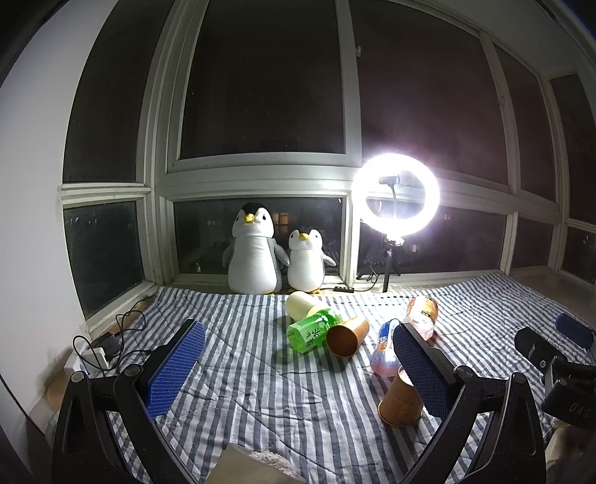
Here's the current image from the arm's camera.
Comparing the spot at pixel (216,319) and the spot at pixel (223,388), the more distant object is the spot at pixel (216,319).
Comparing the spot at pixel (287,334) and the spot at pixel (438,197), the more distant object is the spot at pixel (438,197).
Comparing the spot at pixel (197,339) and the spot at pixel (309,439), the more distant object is the spot at pixel (309,439).
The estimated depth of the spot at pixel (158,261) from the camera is 78.0 cm.
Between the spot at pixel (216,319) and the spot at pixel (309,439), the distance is 40.6 cm.
